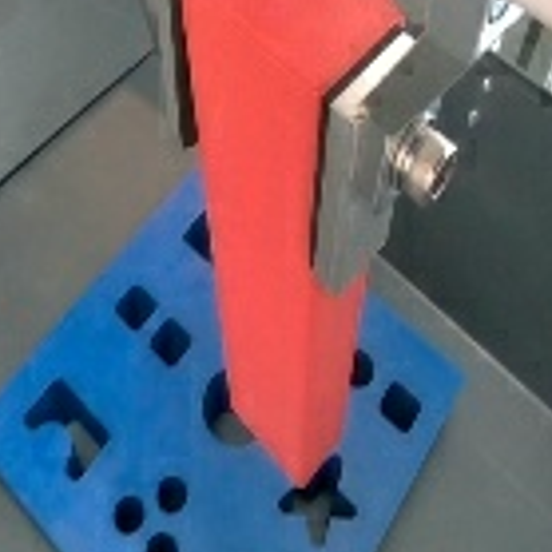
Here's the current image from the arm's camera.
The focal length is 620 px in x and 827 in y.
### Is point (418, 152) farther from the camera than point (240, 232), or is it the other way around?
point (240, 232)

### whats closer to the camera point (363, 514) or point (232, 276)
point (232, 276)

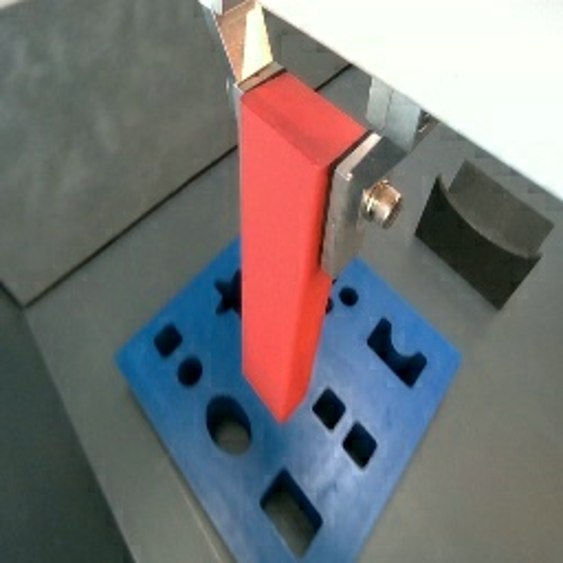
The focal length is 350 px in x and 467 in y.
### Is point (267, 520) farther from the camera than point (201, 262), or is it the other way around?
point (201, 262)

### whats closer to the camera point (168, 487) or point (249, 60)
point (249, 60)

